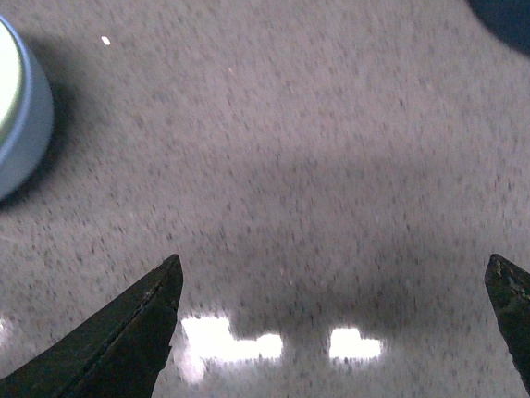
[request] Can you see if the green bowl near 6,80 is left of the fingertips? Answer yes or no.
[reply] Yes.
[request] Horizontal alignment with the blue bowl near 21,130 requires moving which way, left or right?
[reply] left
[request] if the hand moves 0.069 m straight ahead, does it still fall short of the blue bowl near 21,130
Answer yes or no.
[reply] Yes.
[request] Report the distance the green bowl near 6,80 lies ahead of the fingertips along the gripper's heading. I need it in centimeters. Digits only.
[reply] 10.8
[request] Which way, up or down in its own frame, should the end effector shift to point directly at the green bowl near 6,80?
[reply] up
